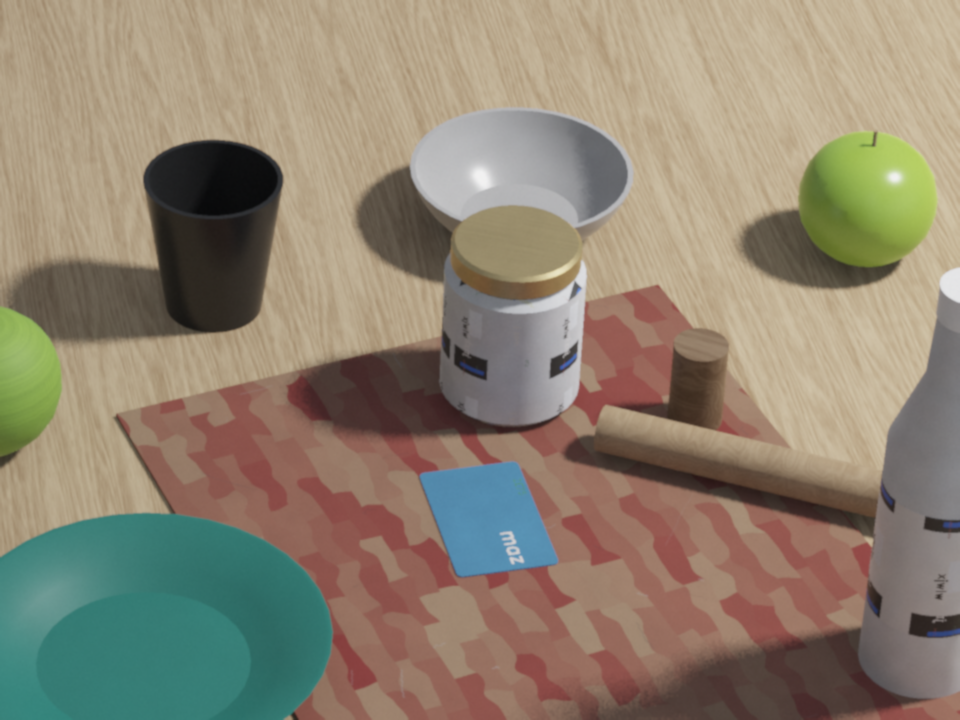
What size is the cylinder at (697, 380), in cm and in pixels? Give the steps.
Actual span: about 5.2 cm
Edges: (693, 425), (703, 328)
Apparent span = sqrt((703 - 693)^2 + (425 - 328)^2) = 98 px
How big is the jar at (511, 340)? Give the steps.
Actual span: about 11.8 cm
Edges: (508, 426), (518, 205)
Apparent span = sqrt((518 - 508)^2 + (426 - 205)^2) = 221 px
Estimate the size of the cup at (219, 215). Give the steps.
Actual span: about 10.6 cm
Edges: (205, 140), (240, 327)
Apparent span = sqrt((240 - 205)^2 + (327 - 140)^2) = 190 px
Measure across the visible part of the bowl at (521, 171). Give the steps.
Actual span: about 12.7 cm
Edges: (410, 165), (632, 178)
Apparent span = sqrt((632 - 410)^2 + (178 - 165)^2) = 222 px
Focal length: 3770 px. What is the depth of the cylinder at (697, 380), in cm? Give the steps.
Distance from the camera = focal length * actual span / apparent span = 3770 * 5.2 / 98 = 200.0 cm
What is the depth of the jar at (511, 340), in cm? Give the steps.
Distance from the camera = focal length * actual span / apparent span = 3770 * 11.8 / 221 = 201.3 cm
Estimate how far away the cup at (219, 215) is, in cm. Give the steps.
Distance from the camera = focal length * actual span / apparent span = 3770 * 10.6 / 190 = 210.3 cm
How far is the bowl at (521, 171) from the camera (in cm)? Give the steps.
Distance from the camera = focal length * actual span / apparent span = 3770 * 12.7 / 222 = 215.7 cm
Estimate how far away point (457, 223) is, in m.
2.126
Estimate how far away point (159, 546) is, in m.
1.917
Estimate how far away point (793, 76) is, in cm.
232.5
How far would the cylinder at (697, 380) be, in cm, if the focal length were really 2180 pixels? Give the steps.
Distance from the camera = focal length * actual span / apparent span = 2180 * 5.2 / 98 = 115.7 cm
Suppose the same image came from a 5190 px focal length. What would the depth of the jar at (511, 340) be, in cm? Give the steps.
Distance from the camera = focal length * actual span / apparent span = 5190 * 11.8 / 221 = 277.1 cm
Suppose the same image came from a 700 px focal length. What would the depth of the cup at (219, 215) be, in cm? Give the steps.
Distance from the camera = focal length * actual span / apparent span = 700 * 10.6 / 190 = 39.1 cm
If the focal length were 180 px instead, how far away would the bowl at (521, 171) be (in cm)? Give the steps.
Distance from the camera = focal length * actual span / apparent span = 180 * 12.7 / 222 = 10.3 cm
